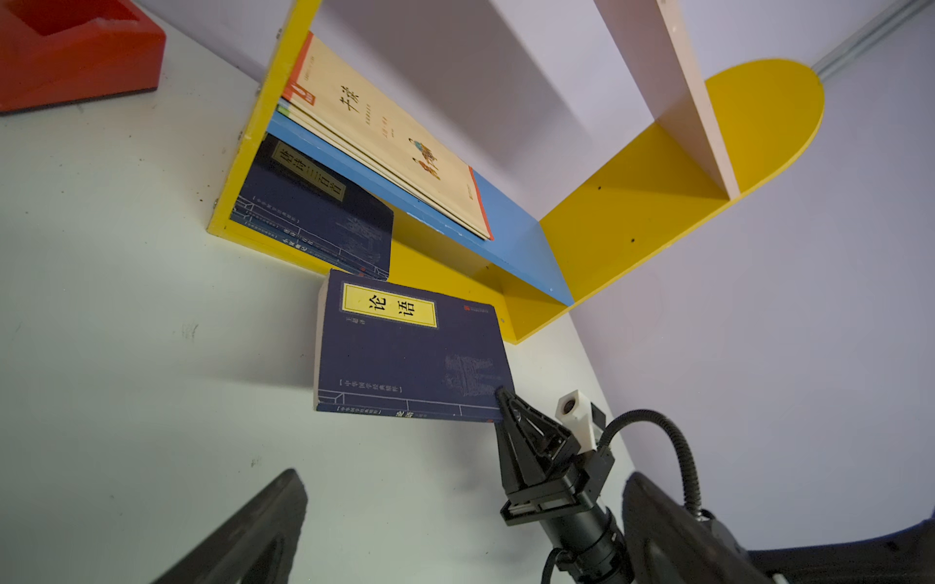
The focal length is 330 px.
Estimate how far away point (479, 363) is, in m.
0.325
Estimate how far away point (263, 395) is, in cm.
29.3
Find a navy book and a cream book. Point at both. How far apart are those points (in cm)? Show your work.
Navy book: at (410, 355), depth ≈ 28.4 cm
Cream book: at (355, 116), depth ≈ 33.6 cm
Gap across the image ≈ 23.1 cm
Depth gap = 33.6 − 28.4 = 5.2 cm
Distance = √(gap across the image² + depth gap²) = √(23.1² + 5.2²) = 23.7 cm
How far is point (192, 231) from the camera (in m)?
0.318
